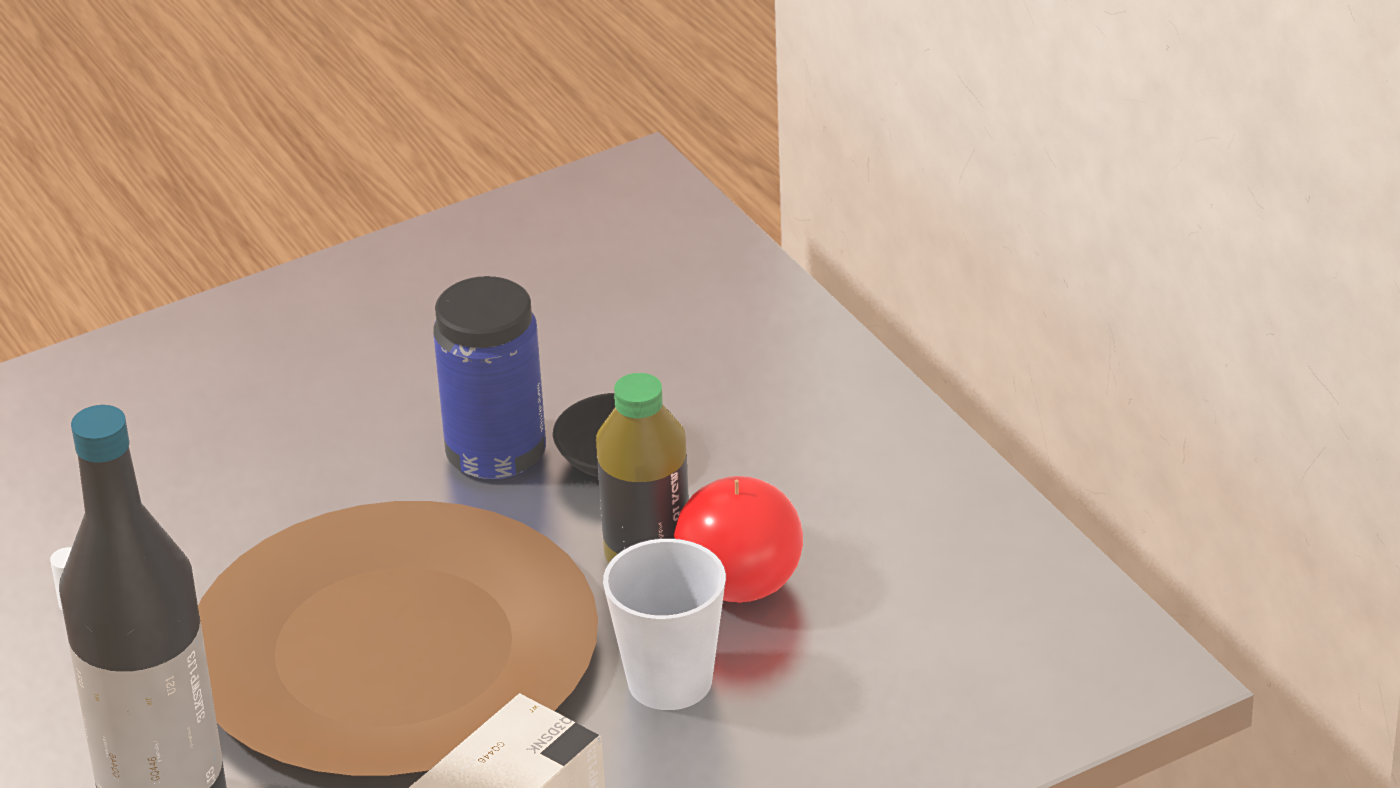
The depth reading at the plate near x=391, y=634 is 2.32m.
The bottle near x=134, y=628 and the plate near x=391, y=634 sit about 0.28m from each other.
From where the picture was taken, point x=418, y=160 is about 4.30m away.
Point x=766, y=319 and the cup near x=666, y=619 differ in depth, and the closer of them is the cup near x=666, y=619.
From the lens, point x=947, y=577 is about 2.35m away.
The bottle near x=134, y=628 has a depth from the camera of 2.07m.
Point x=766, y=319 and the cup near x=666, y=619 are 0.42m apart.
